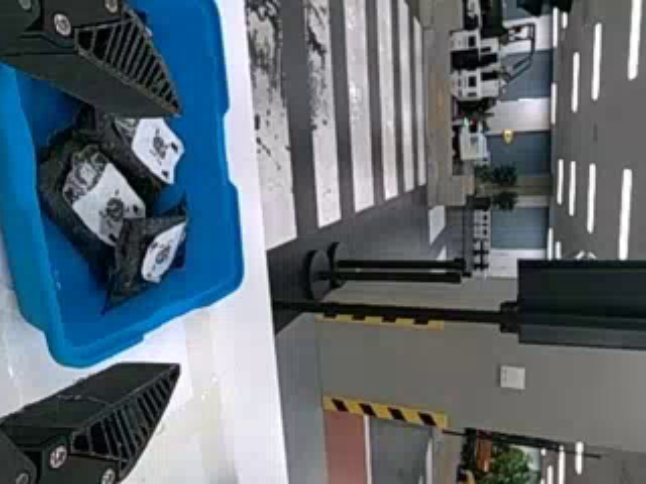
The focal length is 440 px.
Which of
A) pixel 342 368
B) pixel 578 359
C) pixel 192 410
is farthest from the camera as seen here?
pixel 342 368

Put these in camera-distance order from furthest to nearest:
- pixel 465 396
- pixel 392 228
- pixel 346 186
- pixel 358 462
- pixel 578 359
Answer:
1. pixel 392 228
2. pixel 358 462
3. pixel 346 186
4. pixel 465 396
5. pixel 578 359

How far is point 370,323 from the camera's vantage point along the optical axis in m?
2.640

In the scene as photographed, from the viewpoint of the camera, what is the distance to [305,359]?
265.0 centimetres

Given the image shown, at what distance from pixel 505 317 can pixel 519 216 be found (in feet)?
37.510

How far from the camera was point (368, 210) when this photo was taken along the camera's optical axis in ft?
12.547

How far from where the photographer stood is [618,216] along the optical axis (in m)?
5.758

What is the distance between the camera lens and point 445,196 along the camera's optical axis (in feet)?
23.604

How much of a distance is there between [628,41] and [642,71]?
0.915m

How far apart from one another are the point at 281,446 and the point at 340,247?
2.427 metres

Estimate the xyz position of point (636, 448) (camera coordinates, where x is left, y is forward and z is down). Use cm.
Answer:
(-162.7, 218.5, 107.5)

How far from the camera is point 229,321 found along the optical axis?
24.48 inches

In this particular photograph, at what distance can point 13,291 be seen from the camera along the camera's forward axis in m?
0.352

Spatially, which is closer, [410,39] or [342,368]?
[342,368]

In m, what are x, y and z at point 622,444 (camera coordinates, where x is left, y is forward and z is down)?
(-1.569, 2.210, 1.065)

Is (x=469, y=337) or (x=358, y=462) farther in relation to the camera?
(x=358, y=462)

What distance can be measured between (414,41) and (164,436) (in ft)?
19.950

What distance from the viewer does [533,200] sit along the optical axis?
38.619 ft

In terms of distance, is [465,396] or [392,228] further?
[392,228]

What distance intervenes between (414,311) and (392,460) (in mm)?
3718

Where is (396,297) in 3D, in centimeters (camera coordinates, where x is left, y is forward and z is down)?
(-46.8, 275.8, 35.2)

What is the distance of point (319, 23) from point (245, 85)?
2445 mm

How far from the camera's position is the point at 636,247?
16.488 ft
